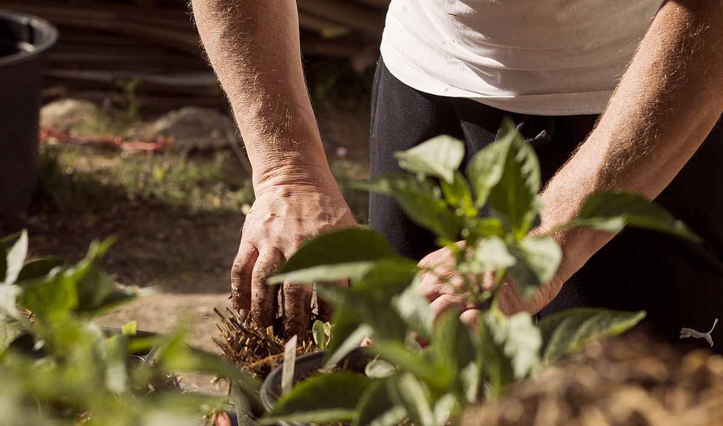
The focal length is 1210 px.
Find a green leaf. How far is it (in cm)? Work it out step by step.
Position in the image: (628, 213)
Edges: (581, 208), (700, 238)
Span in pixels = sqrt((700 - 581)**2 + (238 - 208)**2) = 123 px
Physical span ~ 9.0 cm
Depth = focal length * physical span / span in pixels = 1210 * 9.0 / 123 = 88.5 cm
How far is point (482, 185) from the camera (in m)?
0.909
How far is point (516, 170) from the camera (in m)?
0.907
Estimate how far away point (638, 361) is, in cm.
84.1
